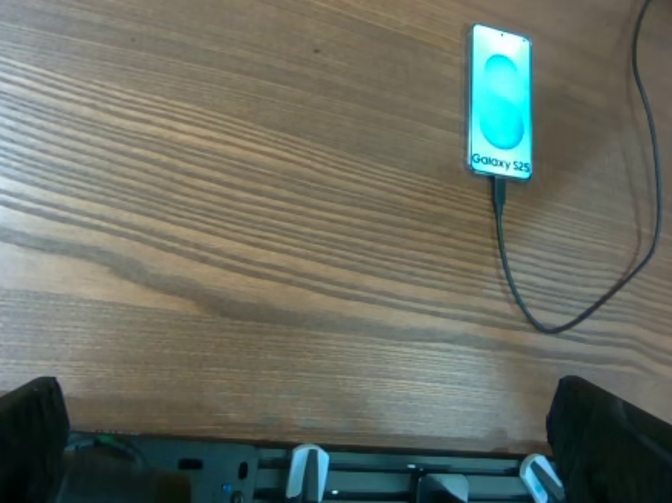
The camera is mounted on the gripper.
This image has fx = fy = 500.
1. What is the longest measurement of the phone at (500, 89)?
0.14 m
